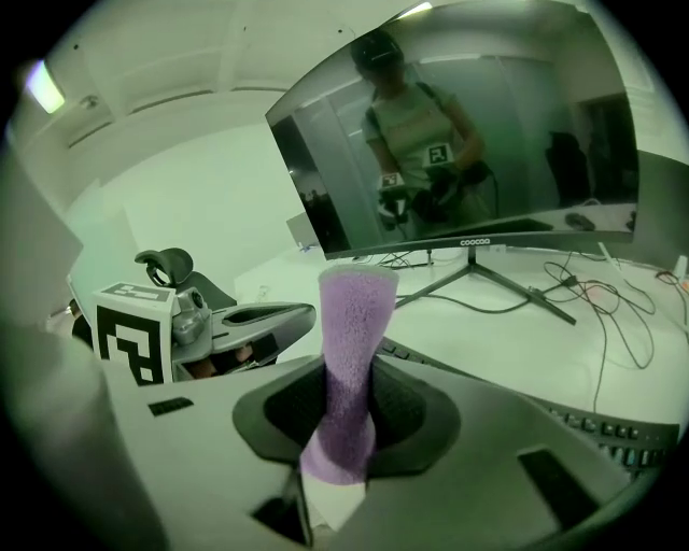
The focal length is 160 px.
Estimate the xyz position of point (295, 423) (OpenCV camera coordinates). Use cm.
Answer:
(-2.5, 7.0, 5.9)

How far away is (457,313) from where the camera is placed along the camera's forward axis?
0.236m

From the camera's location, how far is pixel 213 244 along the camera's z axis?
142.4cm

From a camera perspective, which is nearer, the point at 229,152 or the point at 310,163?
the point at 310,163

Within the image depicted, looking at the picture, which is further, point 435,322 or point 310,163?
point 310,163

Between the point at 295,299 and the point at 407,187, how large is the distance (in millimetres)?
430

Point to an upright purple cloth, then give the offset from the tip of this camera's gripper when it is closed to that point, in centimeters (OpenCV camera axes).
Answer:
(350, 324), offset (0.8, -2.4, -1.4)

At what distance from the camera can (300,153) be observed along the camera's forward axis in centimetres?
26.0

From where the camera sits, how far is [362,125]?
189 mm

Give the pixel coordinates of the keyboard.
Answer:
(603, 429)

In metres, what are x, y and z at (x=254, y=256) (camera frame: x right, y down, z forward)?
(-1.020, -0.204, 1.619)

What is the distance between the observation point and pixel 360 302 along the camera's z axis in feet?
0.320

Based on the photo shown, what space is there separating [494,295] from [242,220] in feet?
6.477

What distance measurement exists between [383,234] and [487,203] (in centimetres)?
16.8

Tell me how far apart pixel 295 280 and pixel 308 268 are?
104 millimetres

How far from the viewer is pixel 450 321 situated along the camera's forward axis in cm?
23.0

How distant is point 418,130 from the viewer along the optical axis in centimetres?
16.2

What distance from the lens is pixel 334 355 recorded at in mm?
89

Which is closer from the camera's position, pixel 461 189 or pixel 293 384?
pixel 293 384
